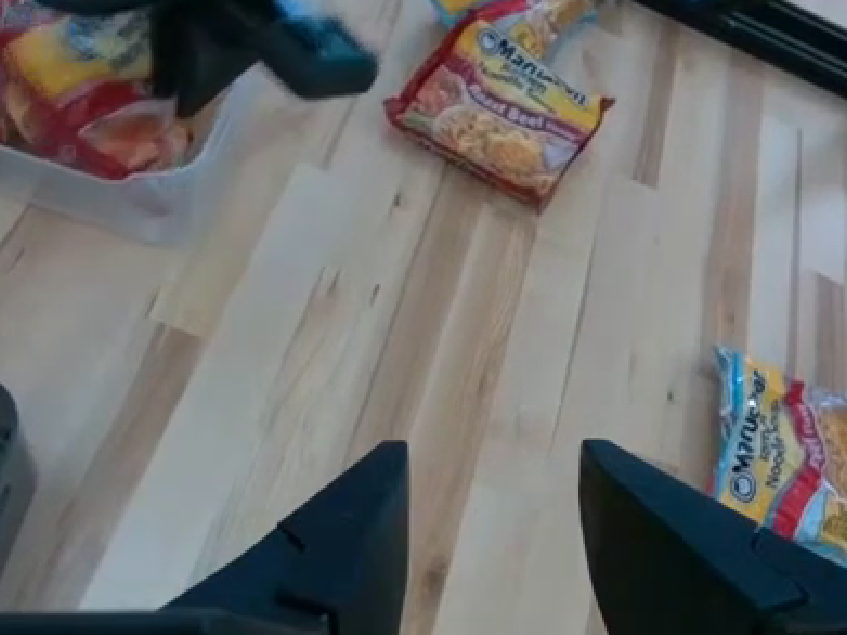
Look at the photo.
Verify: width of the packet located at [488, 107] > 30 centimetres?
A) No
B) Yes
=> A
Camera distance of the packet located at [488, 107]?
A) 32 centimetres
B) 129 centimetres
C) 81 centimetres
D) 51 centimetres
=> D
